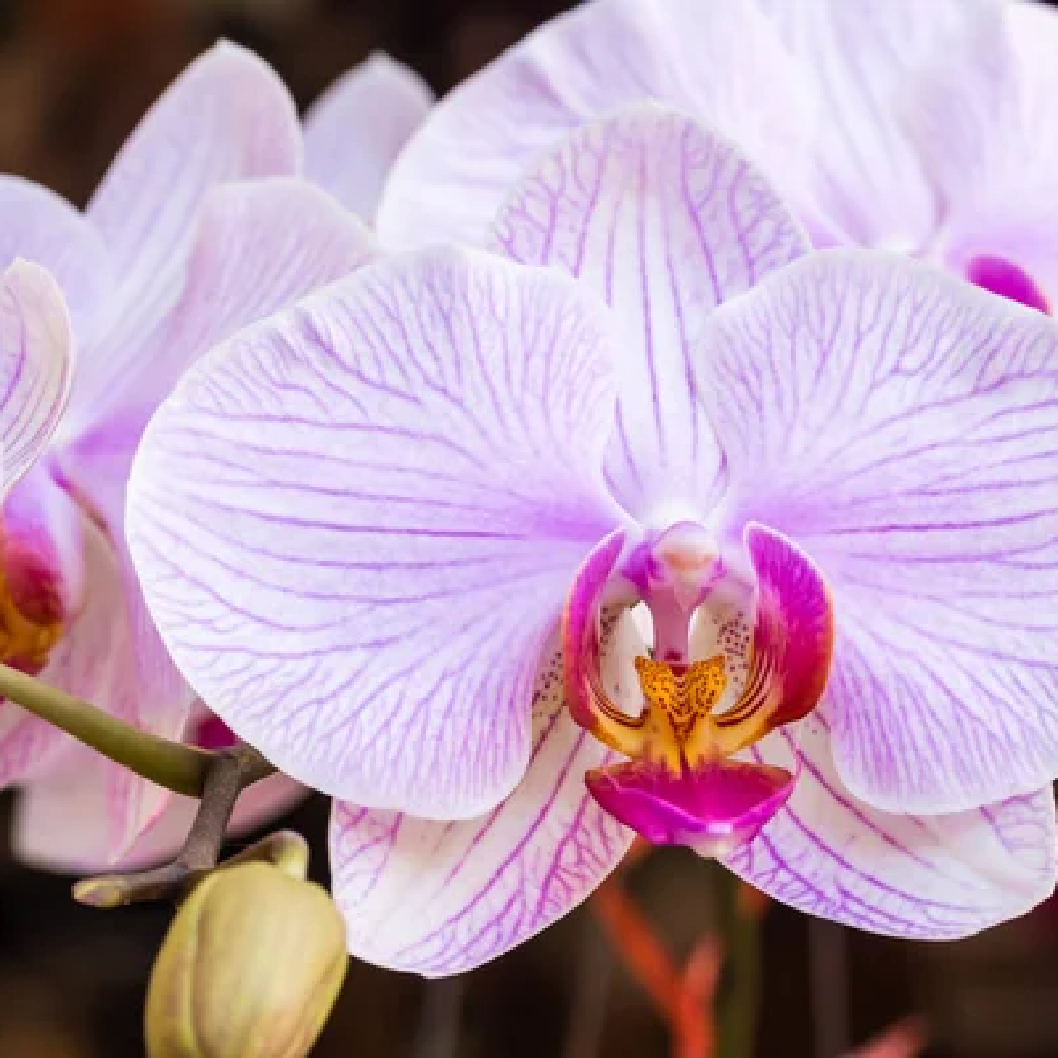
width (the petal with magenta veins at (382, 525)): 1.9 inches
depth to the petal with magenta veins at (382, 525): 9.9 inches
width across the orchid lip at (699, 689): 0.9 inches
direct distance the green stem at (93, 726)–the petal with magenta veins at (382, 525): 1.2 inches
